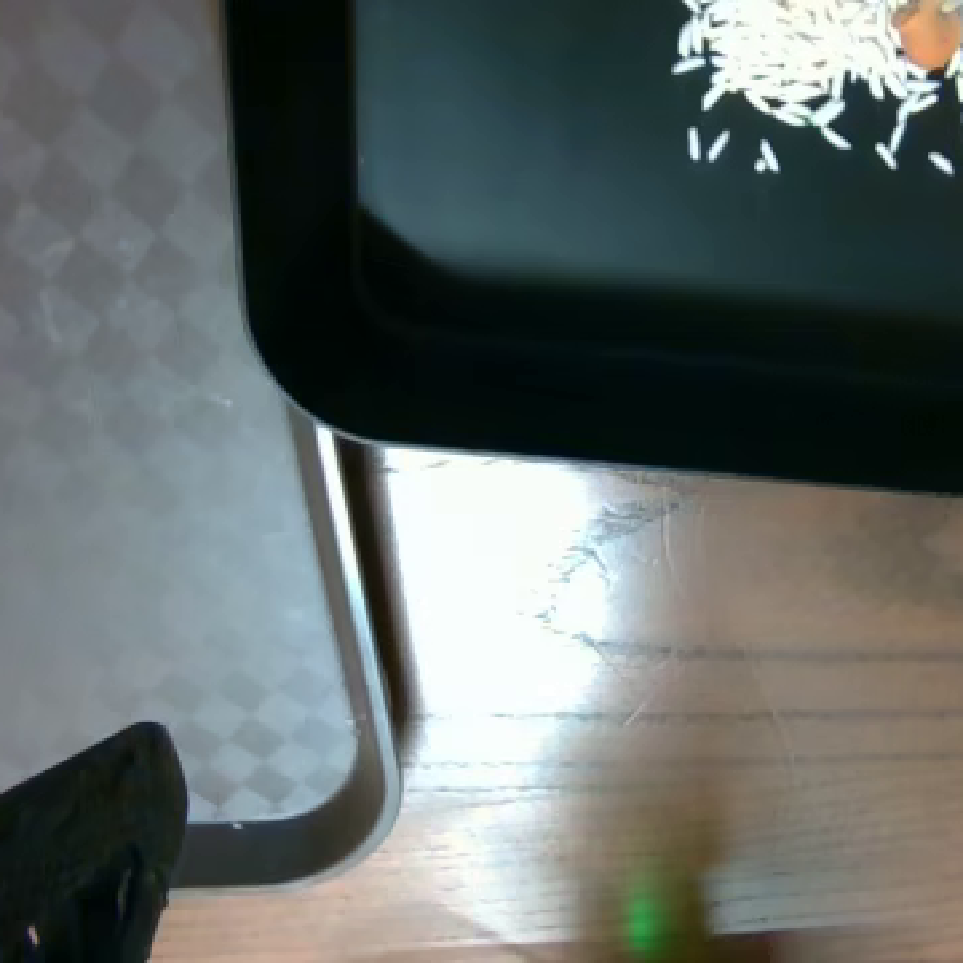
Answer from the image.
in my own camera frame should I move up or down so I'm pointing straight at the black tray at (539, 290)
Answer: Up.
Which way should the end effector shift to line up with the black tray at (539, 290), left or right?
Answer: Left.
